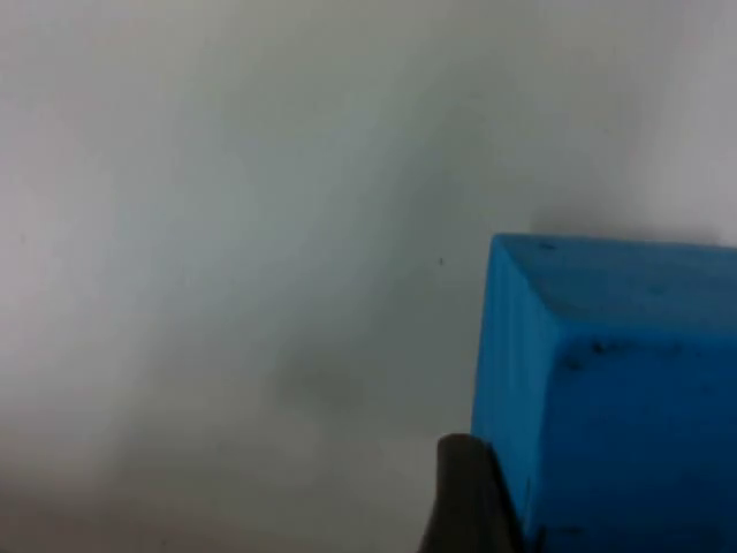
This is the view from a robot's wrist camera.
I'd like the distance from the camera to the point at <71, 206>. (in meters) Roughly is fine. It's about 0.16 meters away.
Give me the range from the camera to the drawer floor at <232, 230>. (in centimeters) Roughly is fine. Approximately 16 centimeters.
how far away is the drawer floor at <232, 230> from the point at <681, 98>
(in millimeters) Straight line: 103 millimeters.
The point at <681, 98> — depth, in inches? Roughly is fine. About 6 inches.
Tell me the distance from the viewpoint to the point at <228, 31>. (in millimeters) Roughly 156 millimeters.
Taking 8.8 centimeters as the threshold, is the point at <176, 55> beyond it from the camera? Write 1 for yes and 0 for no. 1
